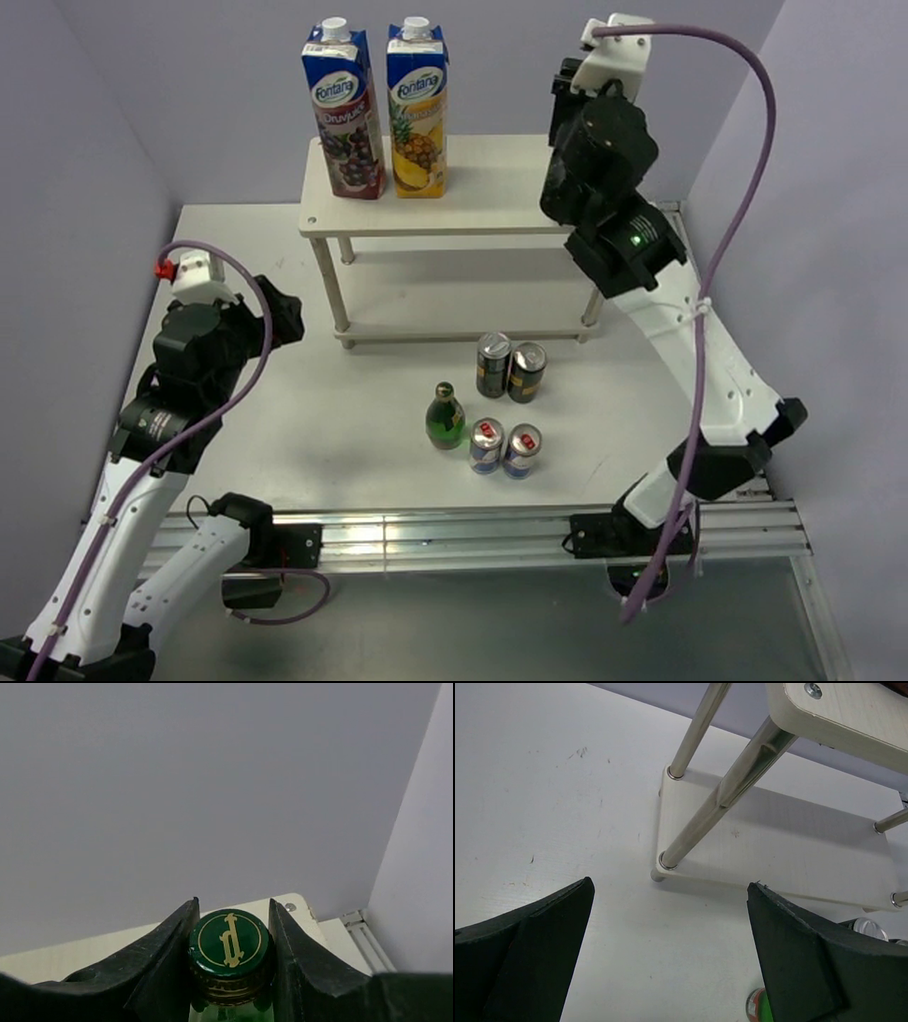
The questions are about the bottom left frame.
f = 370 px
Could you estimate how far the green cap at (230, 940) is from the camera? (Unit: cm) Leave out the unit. 10.1
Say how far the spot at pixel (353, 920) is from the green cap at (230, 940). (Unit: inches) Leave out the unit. 30.4
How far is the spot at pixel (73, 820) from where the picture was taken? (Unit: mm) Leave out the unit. 512
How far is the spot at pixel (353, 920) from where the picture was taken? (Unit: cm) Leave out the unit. 80.8
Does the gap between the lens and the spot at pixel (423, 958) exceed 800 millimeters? no
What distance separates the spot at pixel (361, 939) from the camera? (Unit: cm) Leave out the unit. 77.5
